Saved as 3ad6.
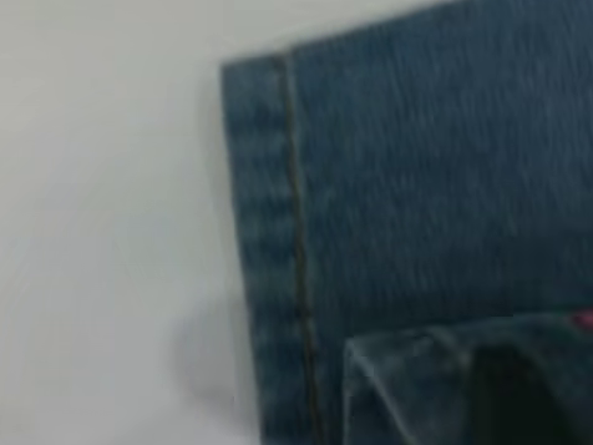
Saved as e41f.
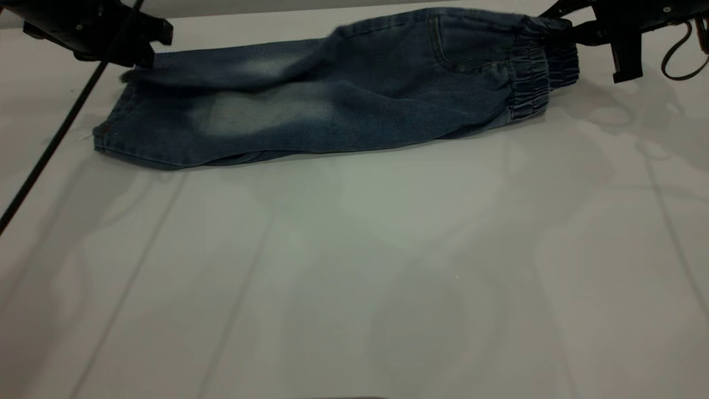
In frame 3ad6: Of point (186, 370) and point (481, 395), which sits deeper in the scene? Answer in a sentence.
Out of point (186, 370) and point (481, 395), the one further from the camera is point (186, 370).
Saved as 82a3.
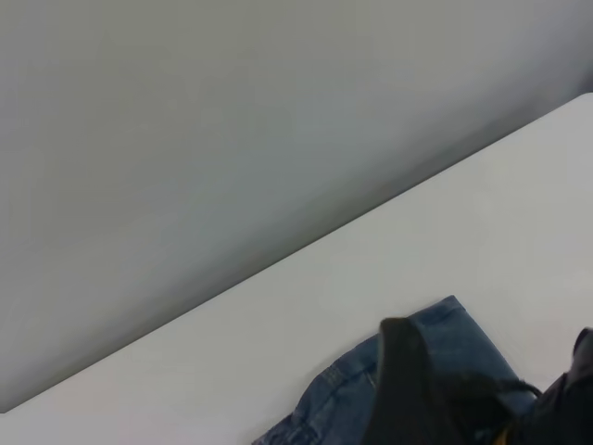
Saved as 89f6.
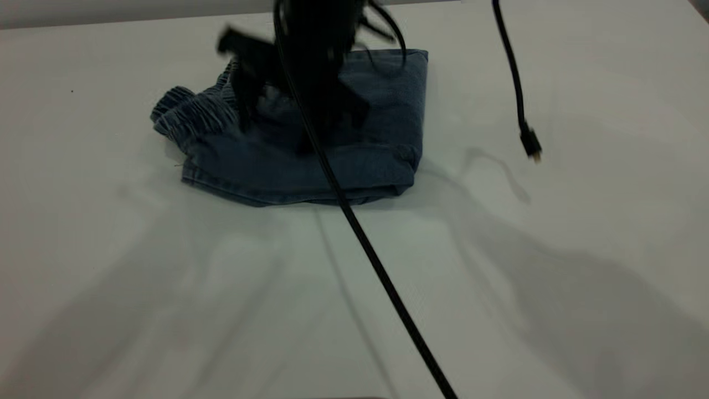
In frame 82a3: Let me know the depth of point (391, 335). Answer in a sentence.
The picture puts point (391, 335) at a depth of 11.8 cm.
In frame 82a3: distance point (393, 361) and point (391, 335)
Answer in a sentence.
The distance from point (393, 361) to point (391, 335) is 1.3 cm.
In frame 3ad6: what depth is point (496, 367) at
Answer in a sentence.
The camera sees point (496, 367) at a depth of 11.7 cm.
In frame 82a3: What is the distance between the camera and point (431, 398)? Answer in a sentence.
Relative to the camera, point (431, 398) sits at a depth of 9.4 cm.
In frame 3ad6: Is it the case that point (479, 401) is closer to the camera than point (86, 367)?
Yes
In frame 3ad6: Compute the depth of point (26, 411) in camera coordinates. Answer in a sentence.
In camera coordinates, point (26, 411) has a depth of 16.6 cm.
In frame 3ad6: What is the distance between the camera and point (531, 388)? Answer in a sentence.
The range from the camera to point (531, 388) is 11.0 cm.
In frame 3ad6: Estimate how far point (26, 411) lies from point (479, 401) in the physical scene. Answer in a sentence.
The estimated distance from point (26, 411) to point (479, 401) is 10.0 cm.
